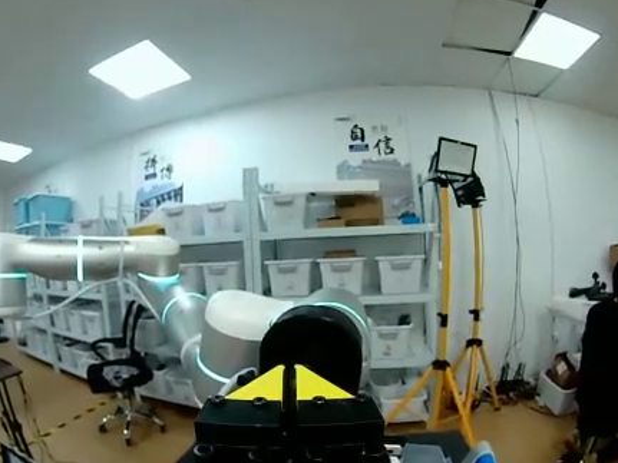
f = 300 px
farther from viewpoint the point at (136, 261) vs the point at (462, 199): the point at (462, 199)
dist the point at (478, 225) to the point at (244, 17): 1.94 meters
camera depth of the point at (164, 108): 2.47 meters
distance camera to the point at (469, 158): 1.55 meters
